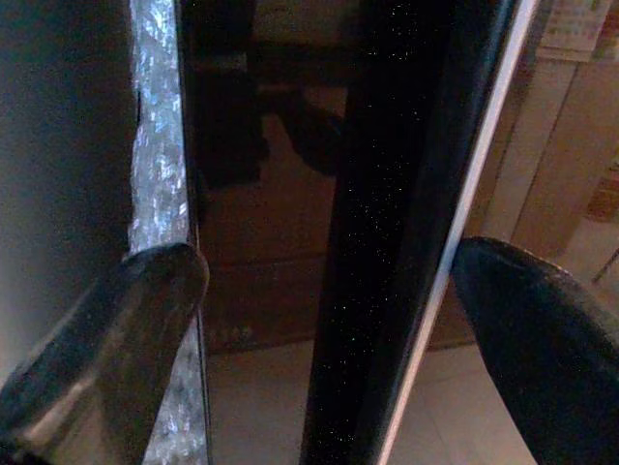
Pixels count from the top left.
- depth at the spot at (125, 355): 6.3 cm.
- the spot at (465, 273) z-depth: 9.6 cm.
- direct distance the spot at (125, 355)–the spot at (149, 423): 1.6 cm.
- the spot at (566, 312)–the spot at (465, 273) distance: 3.1 cm.
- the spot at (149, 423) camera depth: 6.9 cm.
